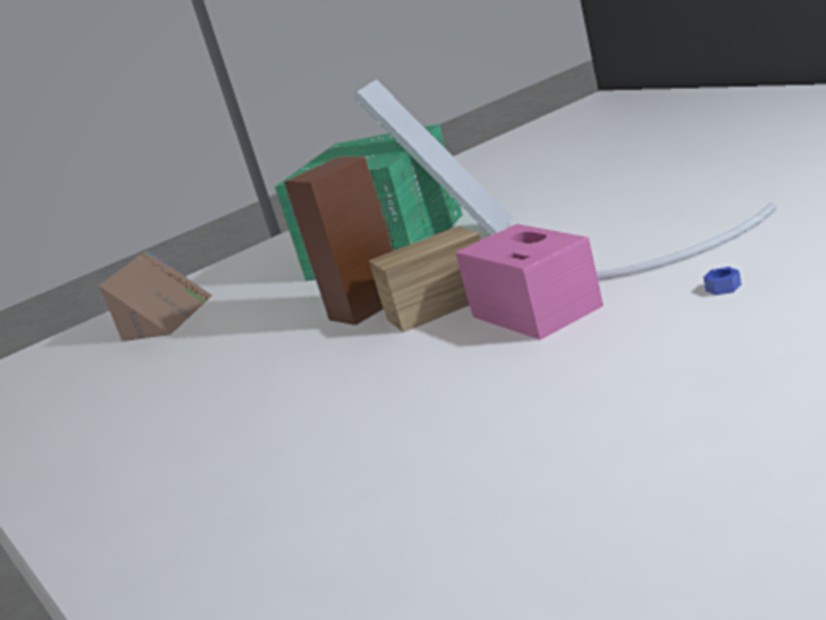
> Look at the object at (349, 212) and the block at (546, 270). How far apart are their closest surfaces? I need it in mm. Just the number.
86
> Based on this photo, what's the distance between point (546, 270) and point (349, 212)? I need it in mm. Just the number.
169
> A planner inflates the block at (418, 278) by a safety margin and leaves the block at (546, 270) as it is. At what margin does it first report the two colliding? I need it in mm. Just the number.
16
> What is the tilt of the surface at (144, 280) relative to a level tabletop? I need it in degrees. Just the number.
47
